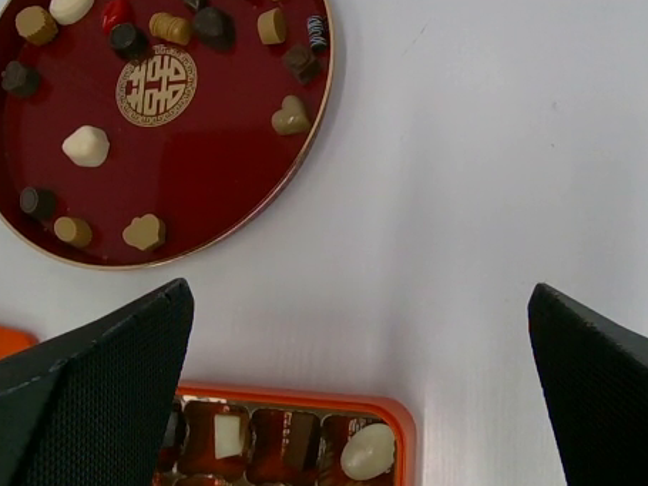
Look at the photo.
teleop here, will the gold seal-like emblem fit between the pads at 10 cm open?
A) No
B) Yes
B
What distance separates the orange tray from the camera?
A) 30 cm
B) 60 cm
C) 15 cm
D) 7 cm
A
Tell me how far it is between the gold seal-like emblem seen at (155, 84) and the red plate seen at (231, 180).
A) 6 cm
B) 18 cm
C) 11 cm
C
Camera-to-chocolate range?
A) 59 cm
B) 83 cm
C) 42 cm
D) 30 cm
C
